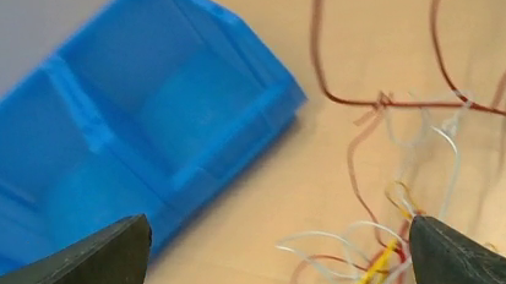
The blue bin at (118,146) sits 379 mm from the camera.
The left/right gap between the gripper fingers and the blue bin at (118,146) measures 136 mm left.
